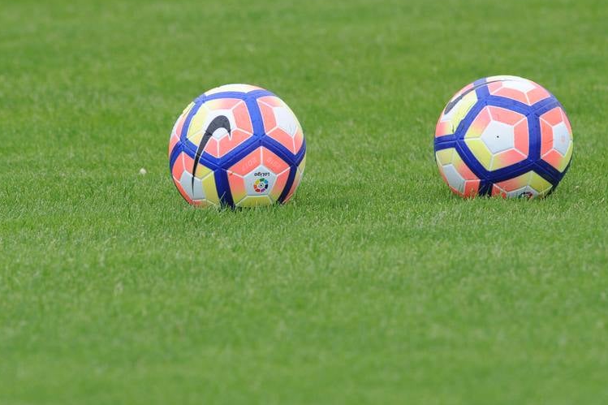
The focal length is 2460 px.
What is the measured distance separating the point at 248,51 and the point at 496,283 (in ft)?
52.4

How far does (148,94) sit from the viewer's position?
28.1m

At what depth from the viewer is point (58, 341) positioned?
14256mm

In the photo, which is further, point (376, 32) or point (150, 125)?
point (376, 32)

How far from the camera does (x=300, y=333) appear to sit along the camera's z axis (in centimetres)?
1437

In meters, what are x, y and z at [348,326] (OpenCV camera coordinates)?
(0.26, 0.73, 14.49)

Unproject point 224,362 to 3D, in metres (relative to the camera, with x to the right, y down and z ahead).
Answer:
(-0.44, 0.89, 13.63)

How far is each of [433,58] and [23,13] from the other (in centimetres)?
714

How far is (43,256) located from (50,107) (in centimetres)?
1019

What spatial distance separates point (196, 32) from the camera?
32.9m

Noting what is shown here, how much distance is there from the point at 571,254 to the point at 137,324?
10.8 ft

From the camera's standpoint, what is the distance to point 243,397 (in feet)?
42.1

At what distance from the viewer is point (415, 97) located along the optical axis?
90.2 feet

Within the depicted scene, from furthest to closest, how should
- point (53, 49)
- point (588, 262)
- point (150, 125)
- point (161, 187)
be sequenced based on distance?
point (53, 49) > point (150, 125) > point (161, 187) > point (588, 262)

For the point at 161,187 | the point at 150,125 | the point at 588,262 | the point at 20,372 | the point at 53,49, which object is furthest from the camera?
the point at 53,49

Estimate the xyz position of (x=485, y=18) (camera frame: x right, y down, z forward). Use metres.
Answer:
(2.45, -2.49, 33.32)

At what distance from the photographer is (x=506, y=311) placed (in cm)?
1477

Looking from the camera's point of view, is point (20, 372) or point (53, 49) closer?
point (20, 372)

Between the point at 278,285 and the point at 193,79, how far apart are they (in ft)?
44.7

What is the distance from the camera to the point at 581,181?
812 inches

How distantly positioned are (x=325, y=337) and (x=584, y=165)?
26.4ft

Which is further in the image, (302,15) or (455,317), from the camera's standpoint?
(302,15)

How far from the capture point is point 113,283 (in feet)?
52.2
